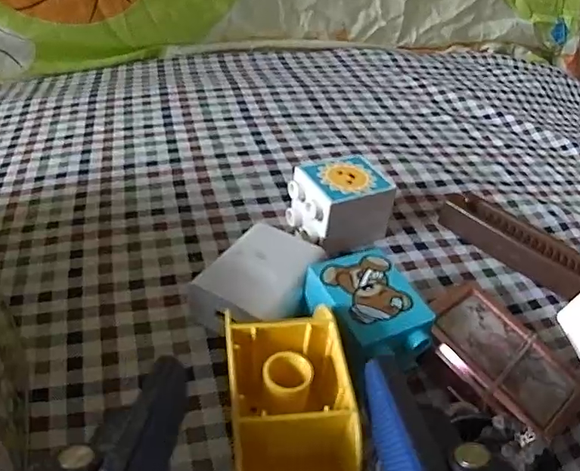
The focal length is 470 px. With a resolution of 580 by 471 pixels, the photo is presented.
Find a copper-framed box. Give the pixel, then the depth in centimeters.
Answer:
(507, 366), 15.3 centimeters

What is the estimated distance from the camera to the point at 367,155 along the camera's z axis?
28.6 centimetres

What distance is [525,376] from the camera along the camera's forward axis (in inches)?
5.90

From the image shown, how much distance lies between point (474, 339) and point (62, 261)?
0.180 meters

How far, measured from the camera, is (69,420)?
5.42 inches

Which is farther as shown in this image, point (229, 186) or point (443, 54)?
point (443, 54)

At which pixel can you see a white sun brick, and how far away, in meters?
[345, 199], 0.199 meters

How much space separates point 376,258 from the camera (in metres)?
0.171

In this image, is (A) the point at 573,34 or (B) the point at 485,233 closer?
(B) the point at 485,233

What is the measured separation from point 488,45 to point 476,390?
480 mm

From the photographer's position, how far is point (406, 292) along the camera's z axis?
0.159m

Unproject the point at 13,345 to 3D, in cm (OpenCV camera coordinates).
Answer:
(-9.8, 3.8, 13.9)

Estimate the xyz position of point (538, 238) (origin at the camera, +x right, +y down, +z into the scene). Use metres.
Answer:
(0.134, 0.001, 0.224)

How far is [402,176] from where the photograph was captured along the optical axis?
0.898 ft

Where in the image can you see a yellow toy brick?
[292,407]

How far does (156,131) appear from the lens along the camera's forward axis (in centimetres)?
29.4

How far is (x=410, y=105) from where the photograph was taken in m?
0.363

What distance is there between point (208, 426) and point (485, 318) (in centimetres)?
11.3

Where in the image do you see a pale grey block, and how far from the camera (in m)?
(258,275), 0.172 m

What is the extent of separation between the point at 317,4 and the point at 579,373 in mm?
380

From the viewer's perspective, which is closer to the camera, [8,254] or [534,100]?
[8,254]

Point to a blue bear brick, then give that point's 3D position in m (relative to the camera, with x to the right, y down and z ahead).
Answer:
[367,298], at (0.026, 0.021, 0.155)
